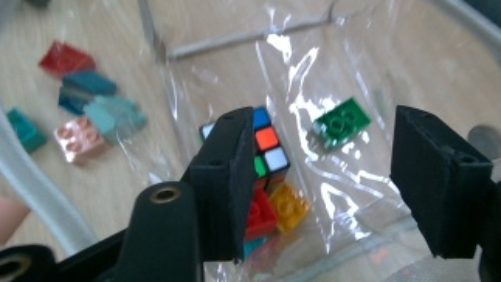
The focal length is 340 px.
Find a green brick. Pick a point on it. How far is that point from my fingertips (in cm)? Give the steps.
Where the fingertips would meet: at (322, 128), depth: about 11.2 cm
Green brick: at (342, 124), depth: about 31.9 cm
Forward = object depth - fingertip depth = 31.9 - 11.2 = 20.7 cm
Right of the fingertips: about 3.5 cm
Down from the fingertips: about 0.9 cm
Straight-line distance = sqrt(forward^2 + right^2 + down^2) = sqrt(20.7^2 + 3.5^2 + 0.9^2) = 21.0 cm
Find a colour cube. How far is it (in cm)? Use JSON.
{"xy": [262, 147], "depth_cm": 26.2}
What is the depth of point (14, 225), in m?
0.260
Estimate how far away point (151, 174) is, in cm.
29.6
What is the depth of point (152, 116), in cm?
31.7
